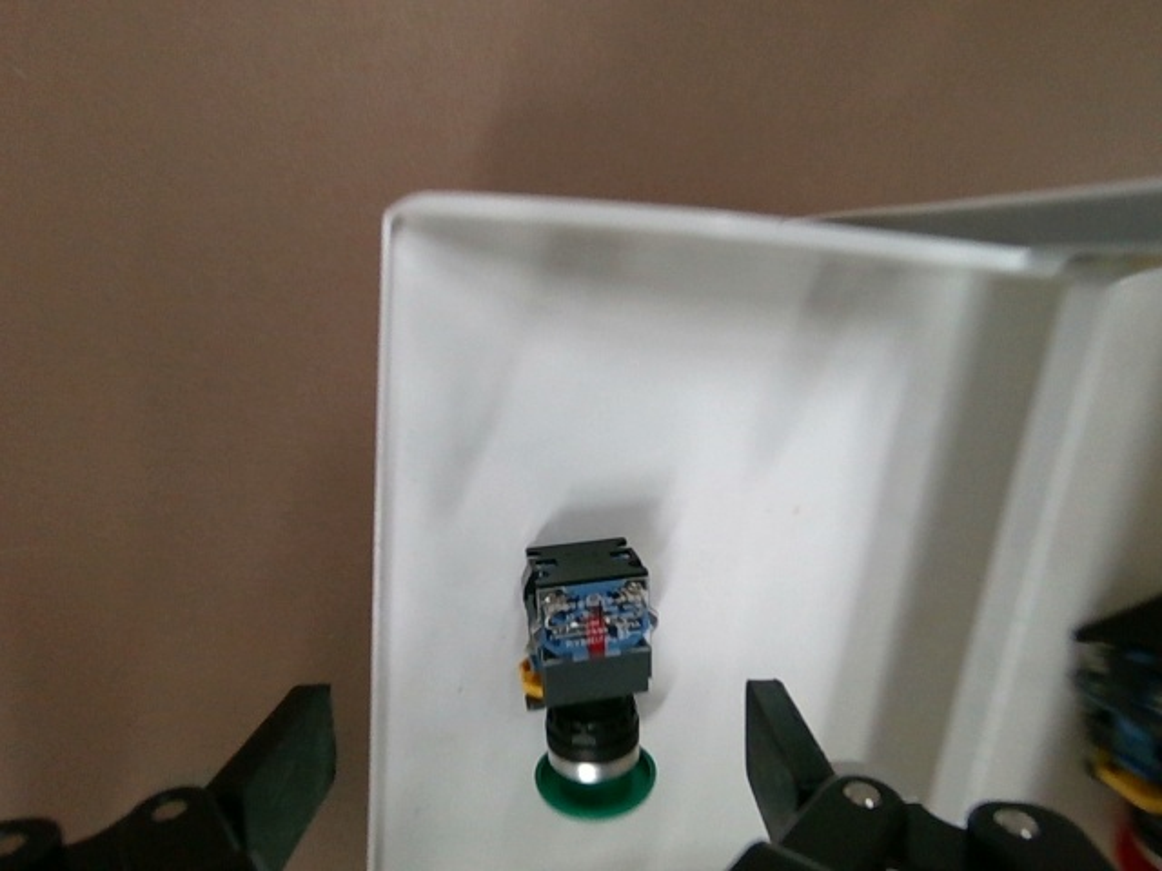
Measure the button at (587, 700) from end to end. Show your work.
Actual span: about 7.9 cm
Edges: (586, 543), (589, 817)
Span in pixels = sqrt((589 - 586)^2 + (817 - 543)^2) = 274 px
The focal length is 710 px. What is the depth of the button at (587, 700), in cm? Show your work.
Distance = focal length * actual span / span in pixels = 710 * 7.9 / 274 = 20.5 cm
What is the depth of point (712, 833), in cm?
26.9
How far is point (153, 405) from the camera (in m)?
0.26
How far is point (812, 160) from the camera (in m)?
0.28
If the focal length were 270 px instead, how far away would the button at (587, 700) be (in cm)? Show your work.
Distance = focal length * actual span / span in pixels = 270 * 7.9 / 274 = 7.8 cm
